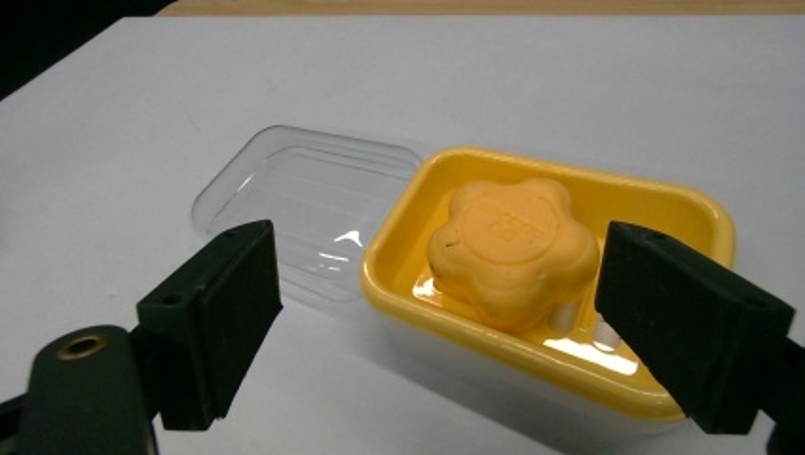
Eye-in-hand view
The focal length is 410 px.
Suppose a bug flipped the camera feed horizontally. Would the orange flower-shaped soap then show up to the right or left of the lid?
Left.
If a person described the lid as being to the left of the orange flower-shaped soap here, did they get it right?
Yes.
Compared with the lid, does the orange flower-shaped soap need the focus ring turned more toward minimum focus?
Yes.
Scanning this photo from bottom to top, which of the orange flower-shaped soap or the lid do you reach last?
The lid.
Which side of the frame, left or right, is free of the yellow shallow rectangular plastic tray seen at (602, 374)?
Left.
